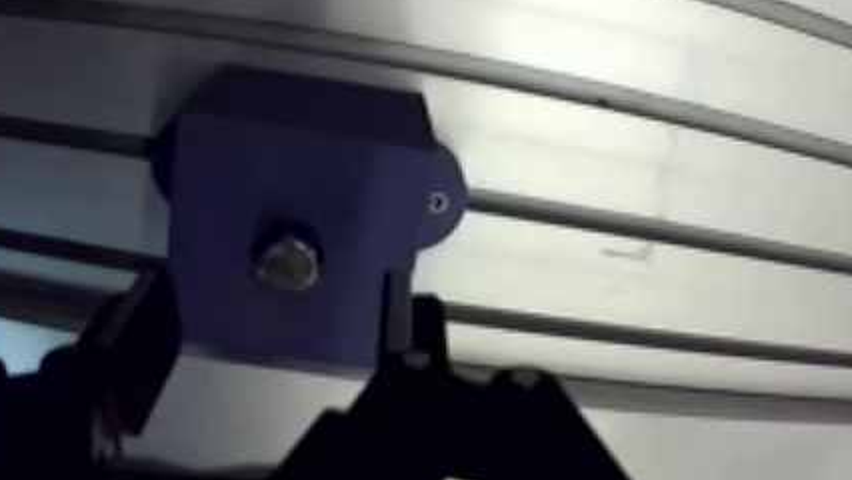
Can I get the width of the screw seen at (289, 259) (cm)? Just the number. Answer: 1.6
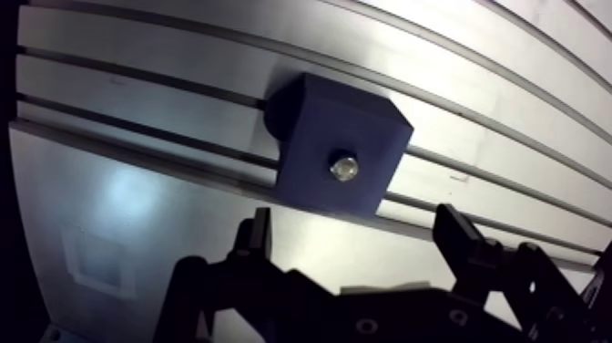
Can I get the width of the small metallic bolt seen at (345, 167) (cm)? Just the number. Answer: 1.7
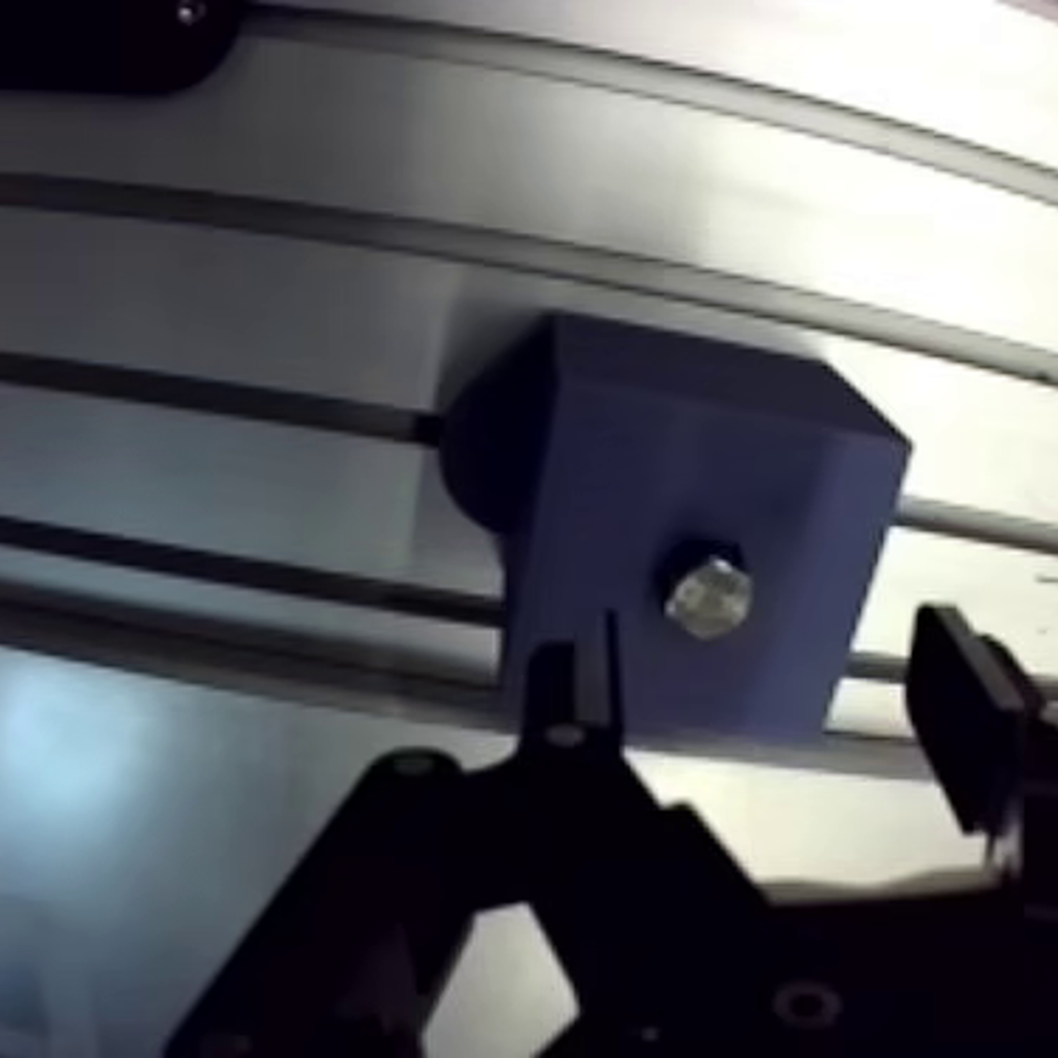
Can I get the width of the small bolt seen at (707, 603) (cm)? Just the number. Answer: 1.6
